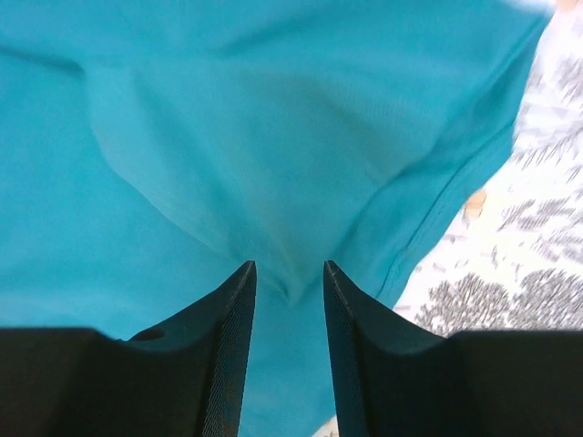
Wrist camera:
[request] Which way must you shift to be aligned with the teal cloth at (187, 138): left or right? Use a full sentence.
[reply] The lateral correction needed for the teal cloth at (187, 138) is to the left.
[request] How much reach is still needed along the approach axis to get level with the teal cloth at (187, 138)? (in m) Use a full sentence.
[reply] Looking down the gripper's axis, the fingertips are behind the teal cloth at (187, 138) by 0.070 meters.
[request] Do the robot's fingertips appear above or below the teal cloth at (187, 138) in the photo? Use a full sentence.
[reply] In the photo, the robot's fingertips are below the teal cloth at (187, 138).
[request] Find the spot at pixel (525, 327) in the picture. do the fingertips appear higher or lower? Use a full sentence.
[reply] In the picture, the fingertips appear higher than the spot at pixel (525, 327).
